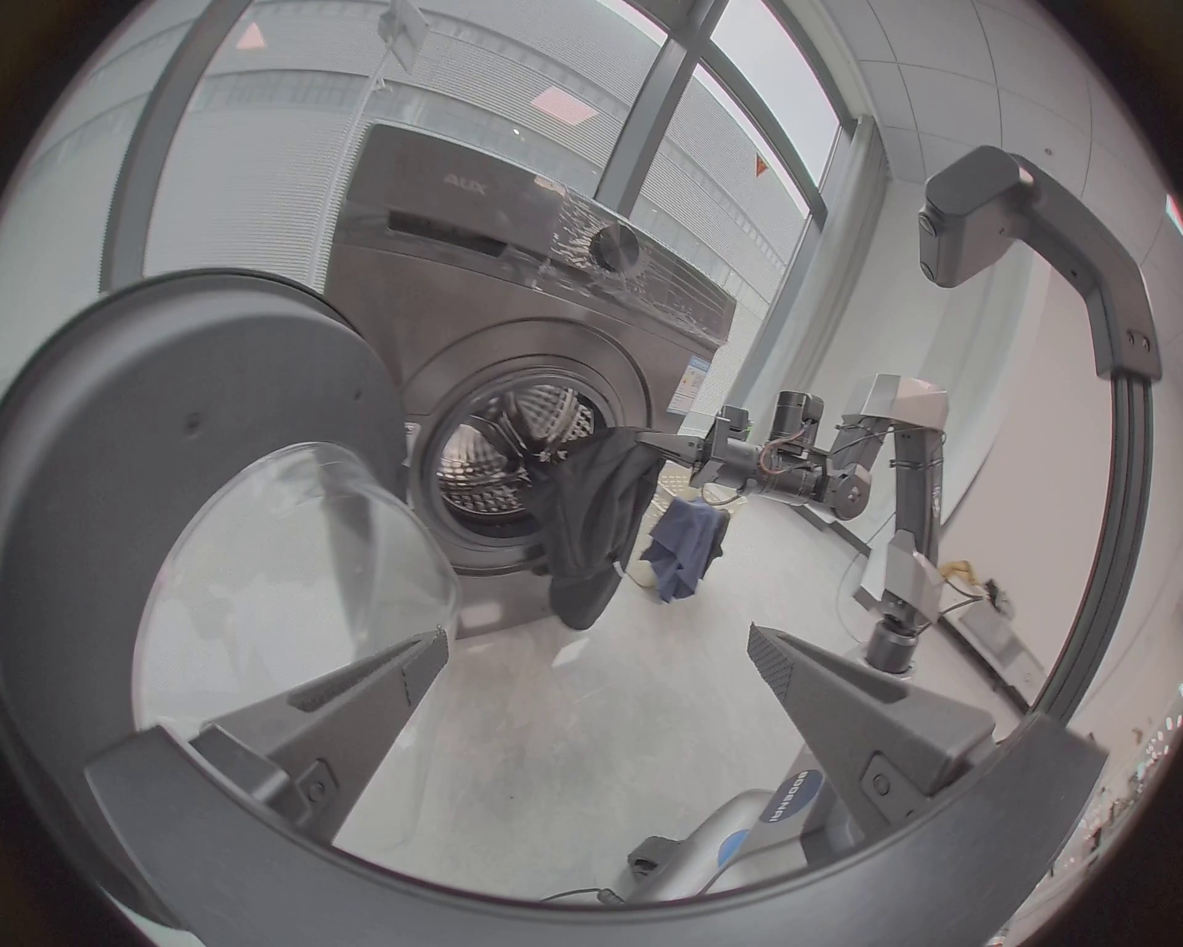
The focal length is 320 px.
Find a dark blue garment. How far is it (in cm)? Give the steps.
Pixel: (685, 542)
Endpoints: (654, 588), (711, 505)
Size in pixels = sqrt((711 - 654)^2 + (588 - 505)^2) = 101 px
Real size ≈ 28.5 cm
Depth = focal length * real size / size in pixels = 320 * 28.5 / 101 = 90.3 cm
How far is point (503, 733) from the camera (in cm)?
50.1
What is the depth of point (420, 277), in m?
0.258
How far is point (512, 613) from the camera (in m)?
0.677
